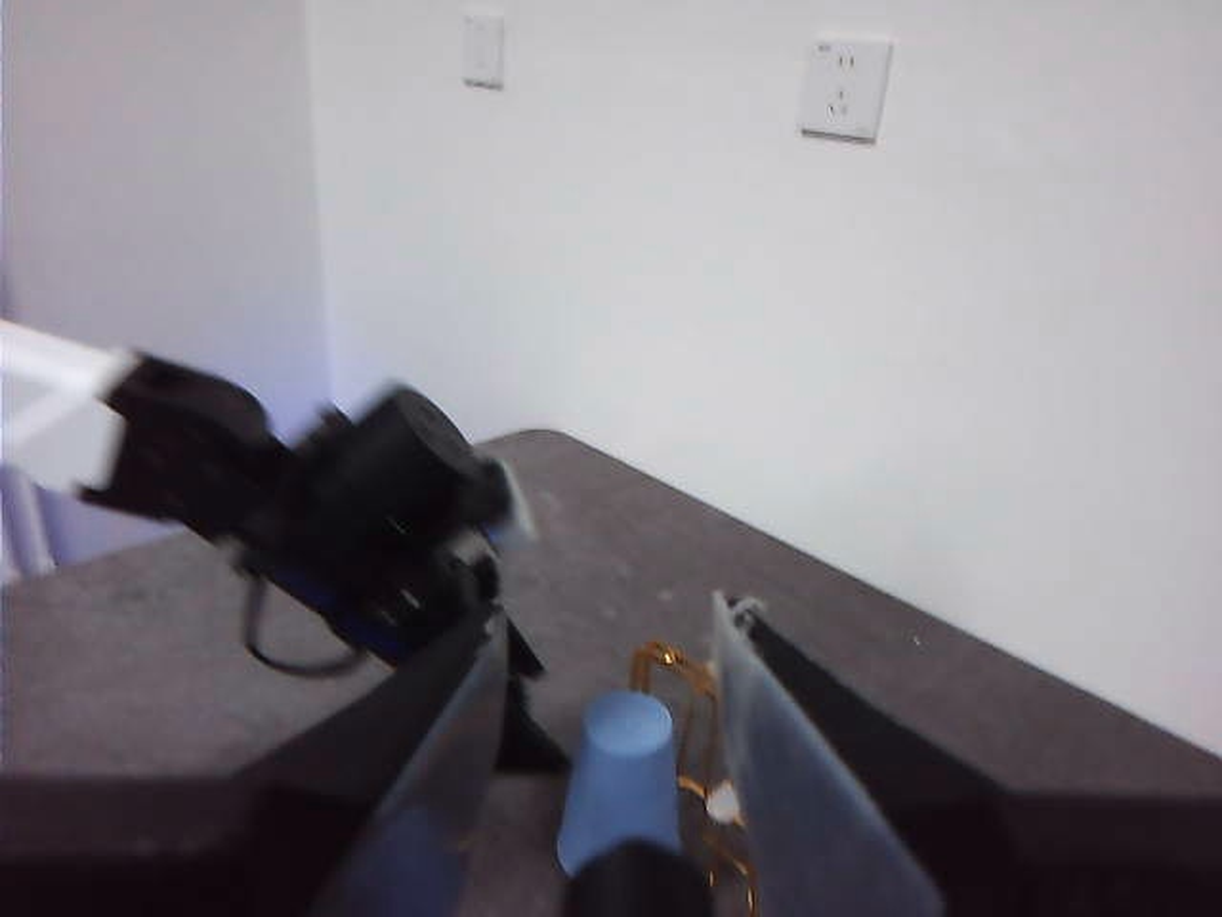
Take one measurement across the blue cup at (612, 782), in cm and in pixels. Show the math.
Real span ≈ 6.7 cm
Edges: (569, 785), (675, 780)
Apparent span = √((675 - 569)² + (785 - 780)²) = 106 px
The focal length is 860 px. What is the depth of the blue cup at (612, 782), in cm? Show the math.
Distance = focal length · real span / apparent span = 860 · 6.7 / 106 = 54.4 cm
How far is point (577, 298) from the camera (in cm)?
112.8
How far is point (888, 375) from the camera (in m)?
0.868
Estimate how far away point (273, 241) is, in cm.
142.0
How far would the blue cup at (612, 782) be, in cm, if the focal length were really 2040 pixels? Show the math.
Distance = focal length · real span / apparent span = 2040 · 6.7 / 106 = 128.9 cm
